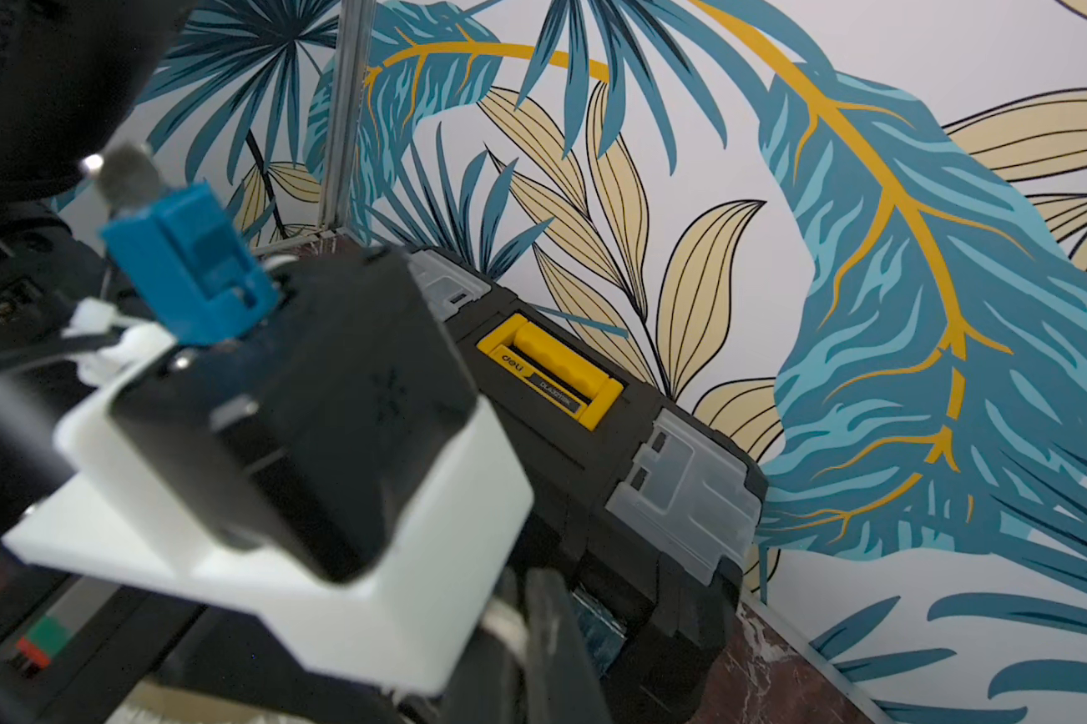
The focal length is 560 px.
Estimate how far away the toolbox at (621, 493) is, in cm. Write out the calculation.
Real size ≈ 33.2 cm
Endpoints: (491, 283), (720, 651)
Size in the image = √((720 - 491)² + (651 - 283)²) = 433 px
Depth = focal length × real size / size in the image = 560 × 33.2 / 433 = 42.9 cm
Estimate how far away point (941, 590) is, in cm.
50.6
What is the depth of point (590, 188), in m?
0.632
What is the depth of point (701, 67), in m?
0.530
